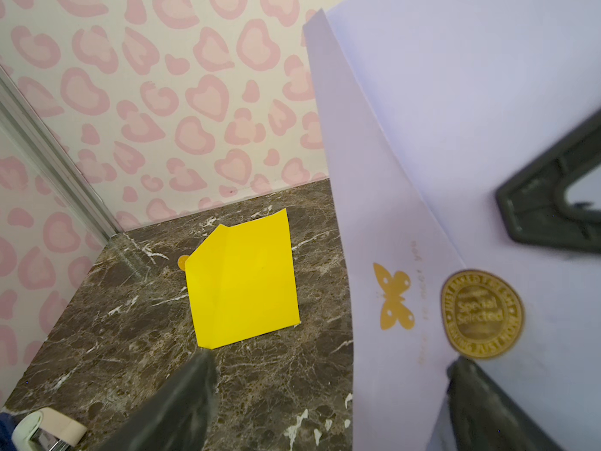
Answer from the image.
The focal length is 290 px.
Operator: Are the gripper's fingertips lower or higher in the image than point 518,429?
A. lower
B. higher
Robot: B. higher
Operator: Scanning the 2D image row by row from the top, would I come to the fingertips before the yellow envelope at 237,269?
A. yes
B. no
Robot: B. no
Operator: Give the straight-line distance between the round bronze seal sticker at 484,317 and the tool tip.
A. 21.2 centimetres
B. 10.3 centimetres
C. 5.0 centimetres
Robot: C. 5.0 centimetres
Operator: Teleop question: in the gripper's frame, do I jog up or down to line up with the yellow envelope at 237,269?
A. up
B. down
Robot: B. down
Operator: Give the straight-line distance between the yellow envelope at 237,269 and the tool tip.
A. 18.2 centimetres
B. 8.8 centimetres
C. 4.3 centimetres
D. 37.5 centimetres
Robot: D. 37.5 centimetres
